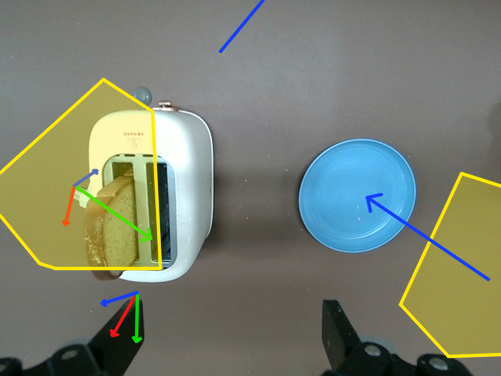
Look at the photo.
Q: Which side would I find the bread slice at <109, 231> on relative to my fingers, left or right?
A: left
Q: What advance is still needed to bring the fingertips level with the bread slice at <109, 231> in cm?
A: 15.8 centimeters
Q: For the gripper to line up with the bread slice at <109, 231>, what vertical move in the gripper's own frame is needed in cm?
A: up by 0.6 centimeters
